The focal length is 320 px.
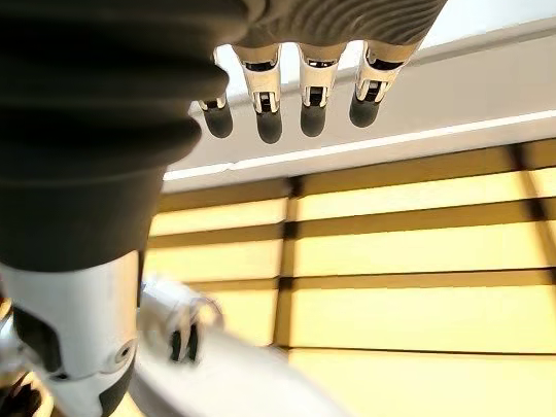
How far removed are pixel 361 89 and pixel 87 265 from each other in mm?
129

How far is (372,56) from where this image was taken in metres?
0.12

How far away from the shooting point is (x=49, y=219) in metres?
0.07

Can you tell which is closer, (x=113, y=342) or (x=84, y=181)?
(x=84, y=181)

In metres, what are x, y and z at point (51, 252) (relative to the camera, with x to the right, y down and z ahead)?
(-0.055, 0.011, 0.079)

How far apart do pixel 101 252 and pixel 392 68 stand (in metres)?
0.13

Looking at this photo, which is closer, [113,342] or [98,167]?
[98,167]

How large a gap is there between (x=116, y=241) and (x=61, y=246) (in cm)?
1.2

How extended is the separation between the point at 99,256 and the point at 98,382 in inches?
3.73

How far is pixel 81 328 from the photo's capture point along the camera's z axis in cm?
9.9

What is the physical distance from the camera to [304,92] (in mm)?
138

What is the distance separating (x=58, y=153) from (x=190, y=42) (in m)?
0.03

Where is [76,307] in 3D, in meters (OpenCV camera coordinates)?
(-0.059, 0.029, 0.094)

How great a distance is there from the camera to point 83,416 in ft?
0.52

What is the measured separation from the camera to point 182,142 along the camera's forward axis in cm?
7.4

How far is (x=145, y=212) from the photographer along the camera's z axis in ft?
0.28

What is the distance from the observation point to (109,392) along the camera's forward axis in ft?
0.51

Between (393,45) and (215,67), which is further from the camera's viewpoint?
(393,45)

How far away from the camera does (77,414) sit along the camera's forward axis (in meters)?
0.16

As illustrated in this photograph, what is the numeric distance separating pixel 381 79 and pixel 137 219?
11.9cm

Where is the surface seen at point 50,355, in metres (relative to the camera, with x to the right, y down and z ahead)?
(-0.084, 0.054, 0.118)
